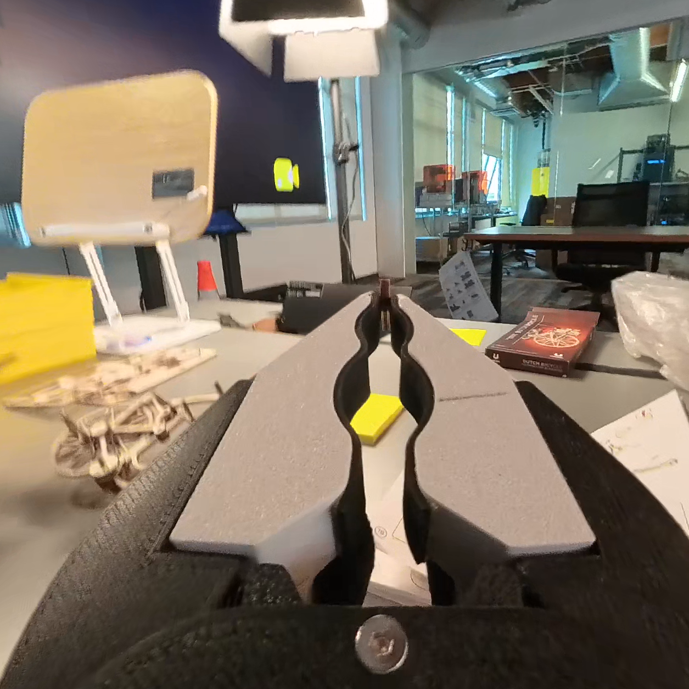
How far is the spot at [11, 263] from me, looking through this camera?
2.682 m
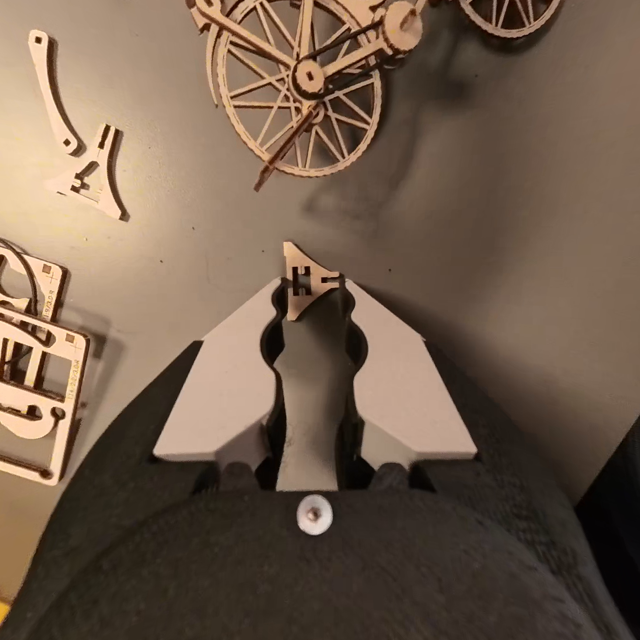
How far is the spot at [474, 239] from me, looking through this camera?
0.152 m
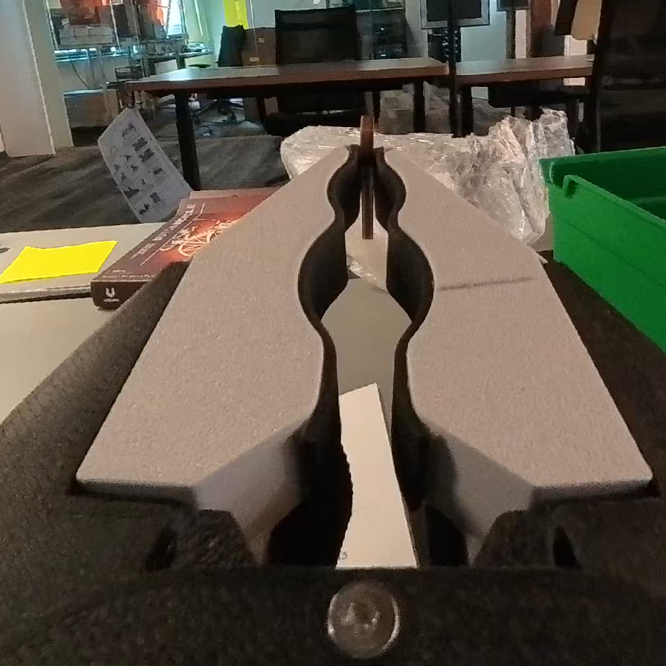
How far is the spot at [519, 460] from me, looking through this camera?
0.070 m
